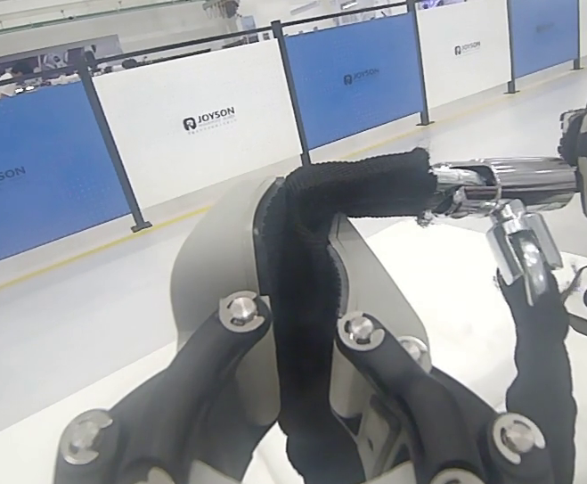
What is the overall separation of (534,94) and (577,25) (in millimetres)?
1180

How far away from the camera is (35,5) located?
590.5 centimetres

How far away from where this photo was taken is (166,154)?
3148 millimetres

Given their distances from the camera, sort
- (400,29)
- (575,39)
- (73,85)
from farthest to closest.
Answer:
1. (575,39)
2. (400,29)
3. (73,85)

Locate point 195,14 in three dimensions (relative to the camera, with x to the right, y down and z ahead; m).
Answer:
(-1.558, -3.598, 6.590)

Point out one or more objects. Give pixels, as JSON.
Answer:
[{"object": "chrome-tipped black cable lock", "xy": [501, 179]}]

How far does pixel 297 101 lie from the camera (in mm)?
3475

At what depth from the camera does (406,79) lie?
12.707 ft

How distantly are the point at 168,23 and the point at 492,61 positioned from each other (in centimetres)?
485.7

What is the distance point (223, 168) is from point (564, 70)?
171.01 inches

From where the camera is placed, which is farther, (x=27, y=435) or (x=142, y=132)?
(x=142, y=132)

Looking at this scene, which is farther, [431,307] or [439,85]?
[439,85]

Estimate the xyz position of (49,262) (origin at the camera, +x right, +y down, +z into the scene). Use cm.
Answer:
(-170.5, 14.3, 299.6)

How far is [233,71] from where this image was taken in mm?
3170

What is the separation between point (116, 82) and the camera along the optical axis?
282.6 cm

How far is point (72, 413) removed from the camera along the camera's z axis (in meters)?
0.54

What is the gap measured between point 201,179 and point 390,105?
1884 mm

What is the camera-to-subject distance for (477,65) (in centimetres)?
419.9
